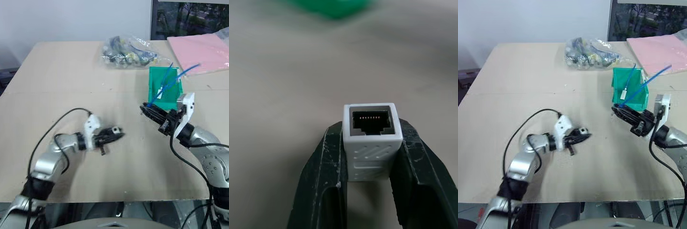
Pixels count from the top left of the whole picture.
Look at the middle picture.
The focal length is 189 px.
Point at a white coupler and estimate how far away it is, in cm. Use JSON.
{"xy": [372, 138], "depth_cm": 6.9}
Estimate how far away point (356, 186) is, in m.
0.080
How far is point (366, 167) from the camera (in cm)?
8.2
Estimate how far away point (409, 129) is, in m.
0.078
